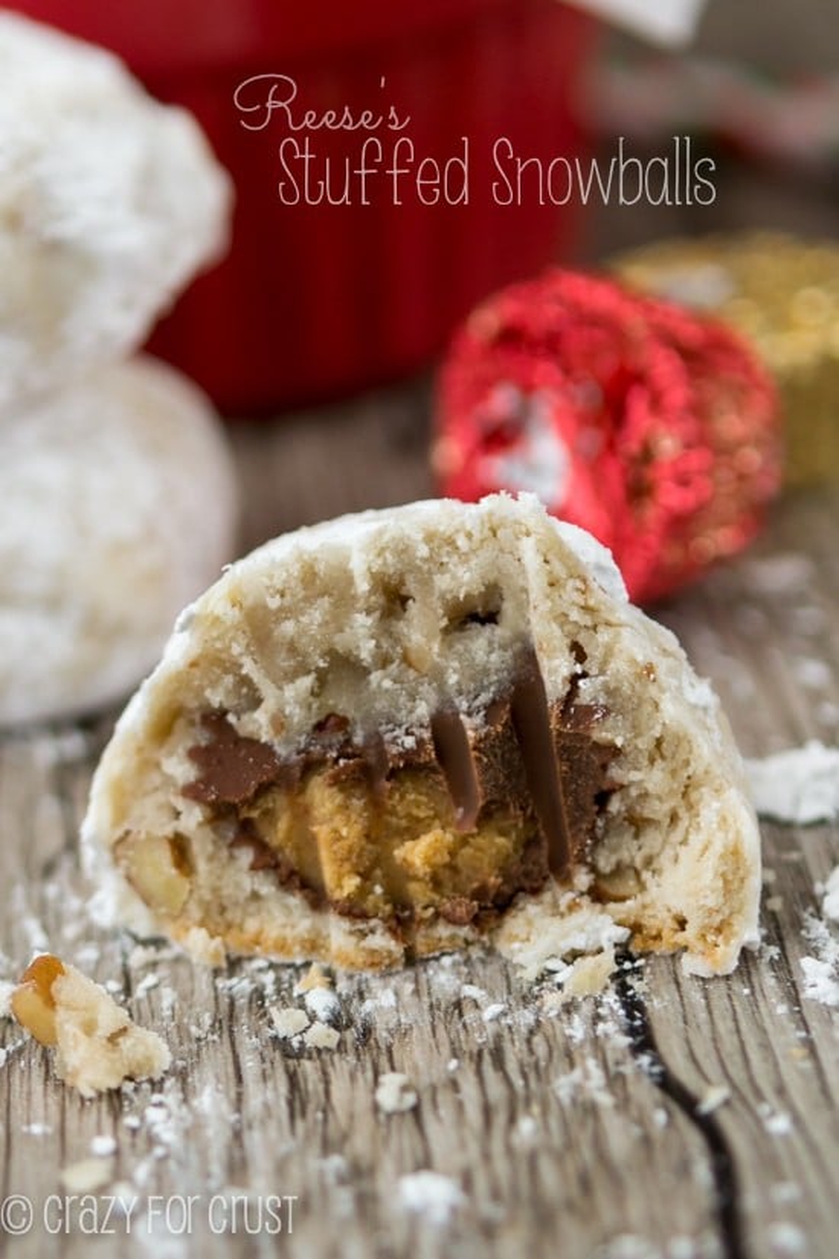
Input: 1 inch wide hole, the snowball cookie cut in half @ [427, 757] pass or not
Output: No
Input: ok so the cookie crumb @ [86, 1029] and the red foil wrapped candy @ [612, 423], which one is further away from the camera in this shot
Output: The red foil wrapped candy
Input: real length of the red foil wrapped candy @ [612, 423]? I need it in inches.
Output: 1.2 inches
